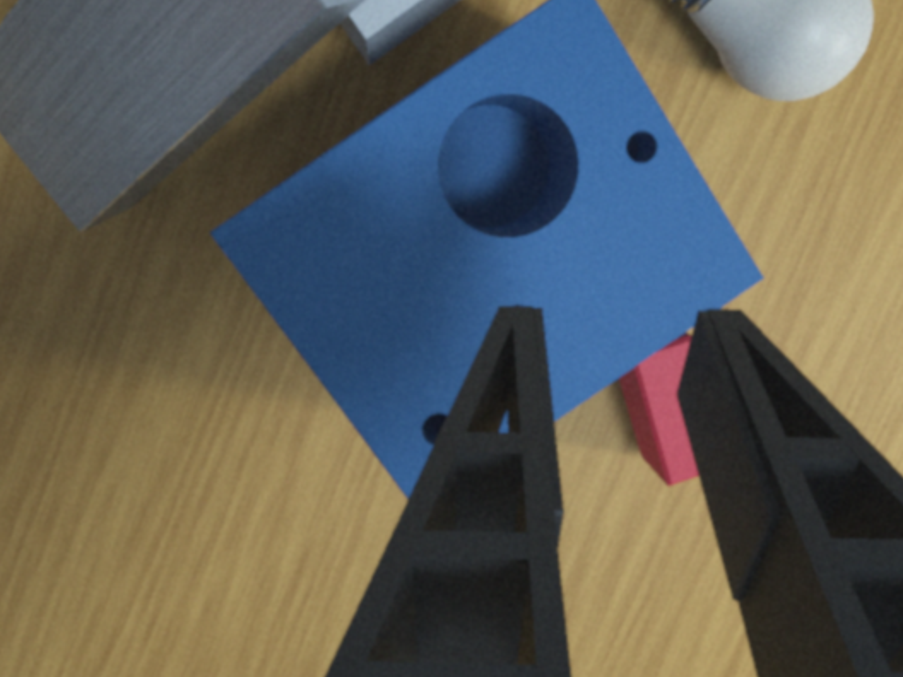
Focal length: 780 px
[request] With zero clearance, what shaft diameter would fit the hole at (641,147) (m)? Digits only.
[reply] 0.008
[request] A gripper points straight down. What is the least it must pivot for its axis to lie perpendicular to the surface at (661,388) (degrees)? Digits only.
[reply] 0
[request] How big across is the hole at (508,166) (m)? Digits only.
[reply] 0.033
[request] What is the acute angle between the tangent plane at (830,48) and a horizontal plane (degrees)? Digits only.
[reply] 26
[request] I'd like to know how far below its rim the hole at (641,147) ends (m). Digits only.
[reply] 0.014
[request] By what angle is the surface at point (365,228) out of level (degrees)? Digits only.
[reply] 0
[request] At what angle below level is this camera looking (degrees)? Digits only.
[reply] 76
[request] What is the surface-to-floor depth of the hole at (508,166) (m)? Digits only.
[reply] 0.033
